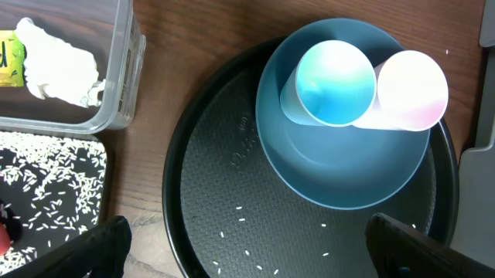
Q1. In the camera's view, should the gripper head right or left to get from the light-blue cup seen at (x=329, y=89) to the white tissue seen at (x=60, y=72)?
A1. Left.

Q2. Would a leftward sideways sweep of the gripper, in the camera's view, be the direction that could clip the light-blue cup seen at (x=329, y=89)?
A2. No.

